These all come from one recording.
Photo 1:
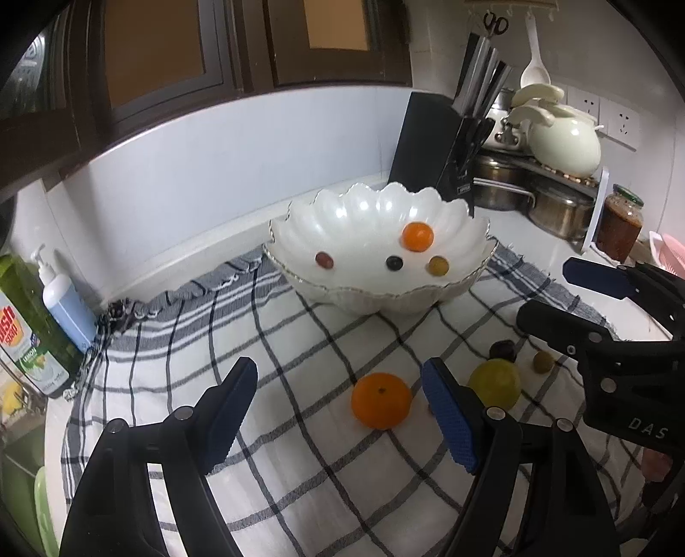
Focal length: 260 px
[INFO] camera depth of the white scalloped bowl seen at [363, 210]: 0.416 metres.
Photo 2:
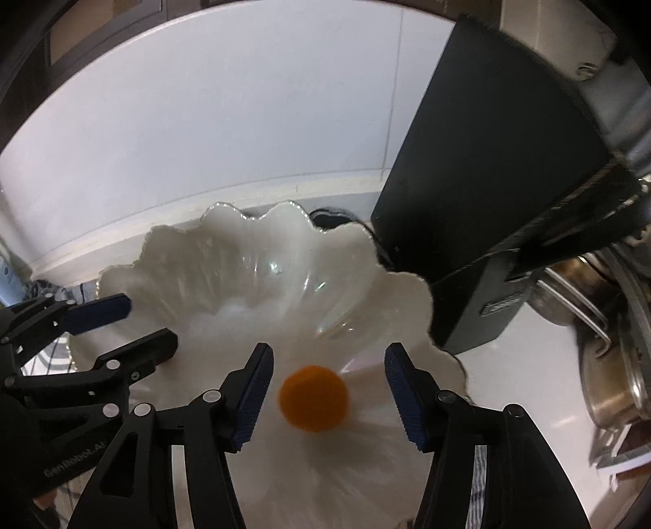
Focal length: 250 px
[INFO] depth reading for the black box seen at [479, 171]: 0.095 metres.
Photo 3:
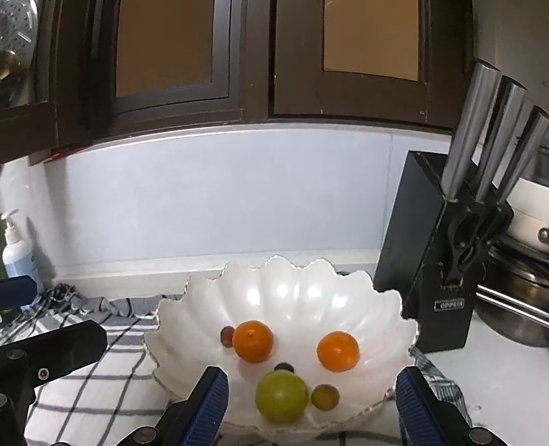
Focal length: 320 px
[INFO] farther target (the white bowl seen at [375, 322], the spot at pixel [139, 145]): The spot at pixel [139, 145].
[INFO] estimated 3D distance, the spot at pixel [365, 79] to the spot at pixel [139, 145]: 0.360 metres.
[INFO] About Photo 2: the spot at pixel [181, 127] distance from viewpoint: 0.164 metres.
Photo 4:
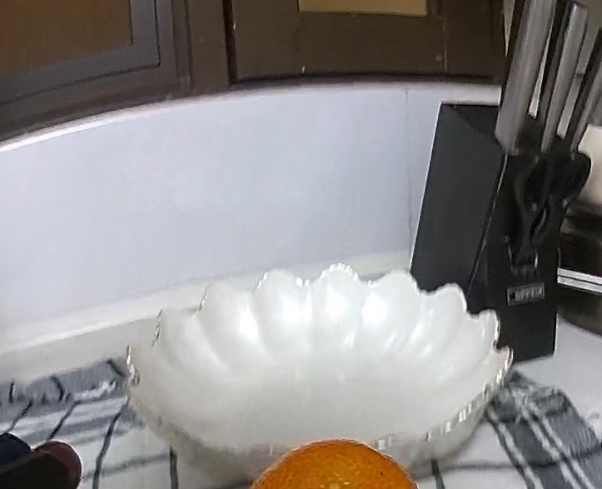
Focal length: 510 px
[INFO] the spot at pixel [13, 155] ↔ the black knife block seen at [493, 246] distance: 0.450 metres.
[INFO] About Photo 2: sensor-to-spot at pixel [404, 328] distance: 0.156 metres.
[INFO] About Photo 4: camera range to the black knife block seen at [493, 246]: 0.409 metres.
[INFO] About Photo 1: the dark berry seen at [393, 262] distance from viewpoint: 0.325 metres.
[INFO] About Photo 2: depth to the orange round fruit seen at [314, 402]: 0.141 metres.
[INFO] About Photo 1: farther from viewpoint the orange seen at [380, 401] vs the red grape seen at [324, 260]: The red grape.
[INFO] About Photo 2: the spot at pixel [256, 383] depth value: 0.089 metres.
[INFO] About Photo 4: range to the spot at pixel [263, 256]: 0.548 metres.
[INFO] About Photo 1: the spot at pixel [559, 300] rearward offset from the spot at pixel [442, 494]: 0.121 metres.
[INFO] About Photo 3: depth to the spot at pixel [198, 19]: 0.514 metres.
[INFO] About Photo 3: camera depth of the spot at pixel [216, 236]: 0.487 metres.
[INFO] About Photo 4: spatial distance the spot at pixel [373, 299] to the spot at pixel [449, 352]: 0.102 metres.
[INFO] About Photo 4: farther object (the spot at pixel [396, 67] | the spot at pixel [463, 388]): The spot at pixel [396, 67].
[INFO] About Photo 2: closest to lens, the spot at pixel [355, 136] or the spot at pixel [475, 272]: The spot at pixel [475, 272].
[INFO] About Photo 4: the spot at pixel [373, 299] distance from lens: 0.480 metres.
